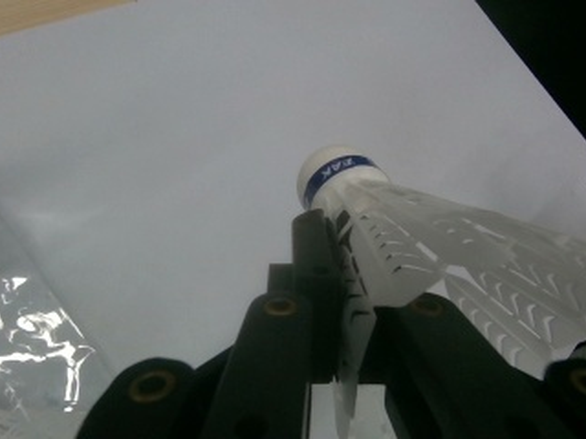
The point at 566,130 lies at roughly 49.4cm from the camera.
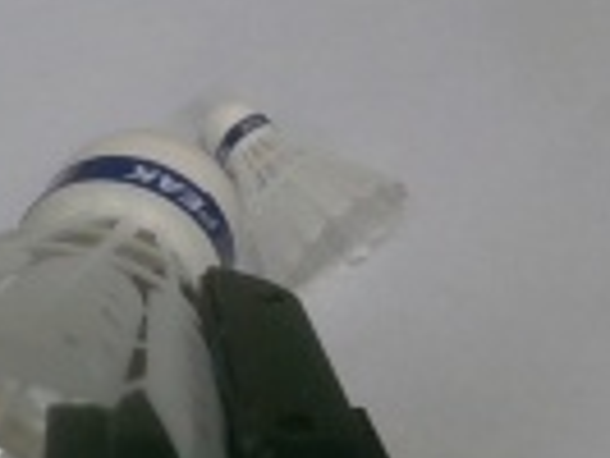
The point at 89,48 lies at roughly 40.5cm from the camera.
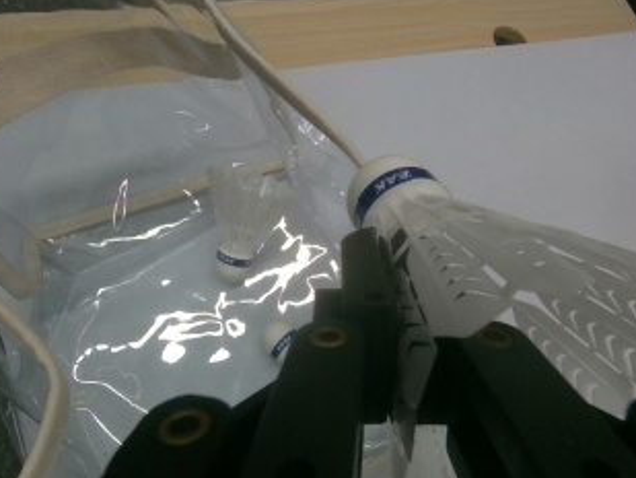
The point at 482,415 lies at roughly 6.0cm from the camera.
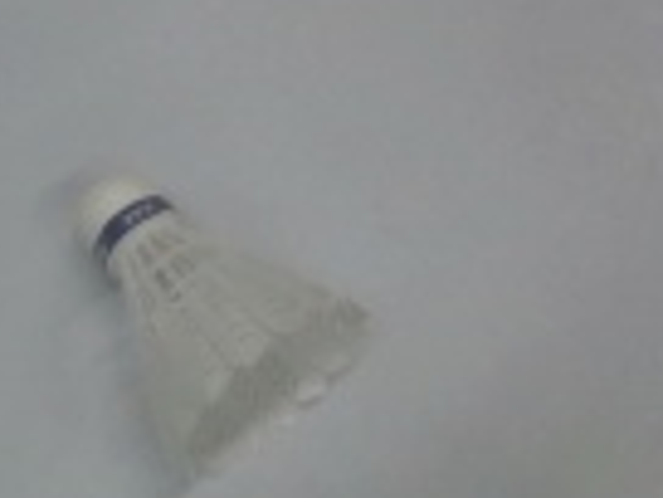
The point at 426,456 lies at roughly 30.9cm from the camera.
